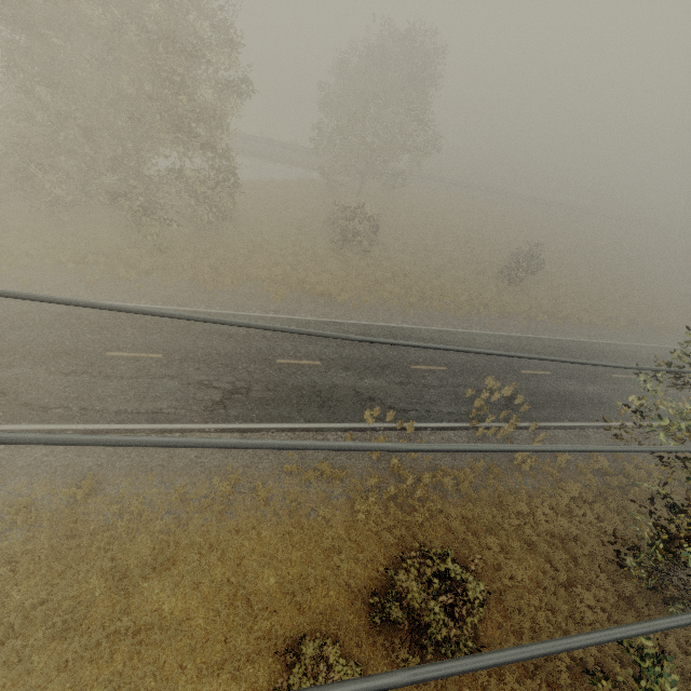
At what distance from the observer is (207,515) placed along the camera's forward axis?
1198 cm

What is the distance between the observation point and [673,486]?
1792 centimetres

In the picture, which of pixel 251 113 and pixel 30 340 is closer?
pixel 30 340

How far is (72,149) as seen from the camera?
18172 millimetres

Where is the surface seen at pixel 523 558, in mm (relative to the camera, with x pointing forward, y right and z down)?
(13070, 6719, 8067)

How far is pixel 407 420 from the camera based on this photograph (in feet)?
54.6

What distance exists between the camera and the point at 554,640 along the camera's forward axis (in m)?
2.41

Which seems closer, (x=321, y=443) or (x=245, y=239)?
(x=321, y=443)

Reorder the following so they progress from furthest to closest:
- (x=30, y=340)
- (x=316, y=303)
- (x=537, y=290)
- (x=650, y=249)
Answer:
1. (x=650, y=249)
2. (x=537, y=290)
3. (x=316, y=303)
4. (x=30, y=340)

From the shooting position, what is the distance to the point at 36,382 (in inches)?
536

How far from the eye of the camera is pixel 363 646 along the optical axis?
10.6m

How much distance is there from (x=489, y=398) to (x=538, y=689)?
450 inches

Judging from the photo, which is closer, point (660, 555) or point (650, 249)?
point (660, 555)

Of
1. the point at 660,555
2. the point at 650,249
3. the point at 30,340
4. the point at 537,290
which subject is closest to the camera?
the point at 660,555

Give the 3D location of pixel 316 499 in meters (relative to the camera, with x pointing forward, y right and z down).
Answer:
(13.21, -1.09, 5.88)

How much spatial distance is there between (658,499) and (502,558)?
9.81 meters

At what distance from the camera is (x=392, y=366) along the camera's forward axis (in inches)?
744

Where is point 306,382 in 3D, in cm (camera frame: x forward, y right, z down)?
(1673, -191, 180)

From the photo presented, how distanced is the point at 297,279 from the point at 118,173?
36.8 ft

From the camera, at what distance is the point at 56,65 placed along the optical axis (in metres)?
16.5
